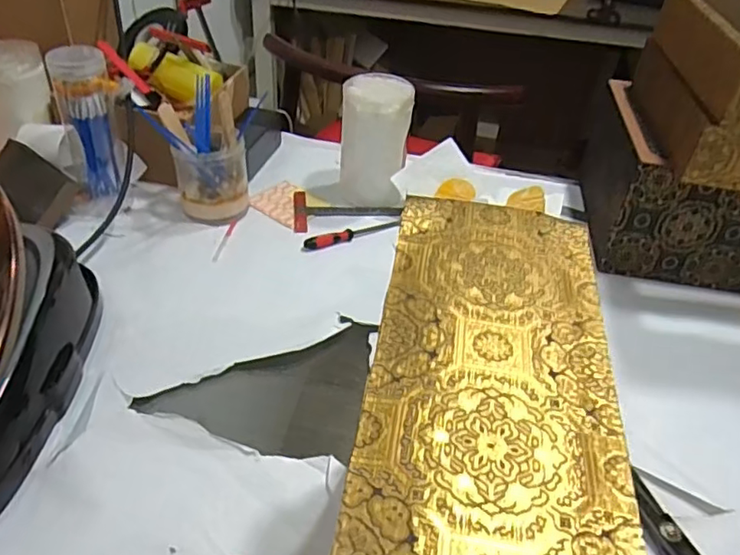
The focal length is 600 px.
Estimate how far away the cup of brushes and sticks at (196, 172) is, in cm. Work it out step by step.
Edge pixels: (222, 91), (222, 222)
Physical size ≈ 15.5 cm
Size in the image = 222 - 91 = 131 px
Depth = focal length × physical size / size in the image = 600 × 15.5 / 131 = 71.0 cm
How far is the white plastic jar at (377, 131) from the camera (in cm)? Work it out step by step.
Edge pixels: (379, 72), (374, 206)
Physical size ≈ 16.5 cm
Size in the image = √((379 - 374)² + (206 - 72)²) = 134 px
Depth = focal length × physical size / size in the image = 600 × 16.5 / 134 = 73.9 cm
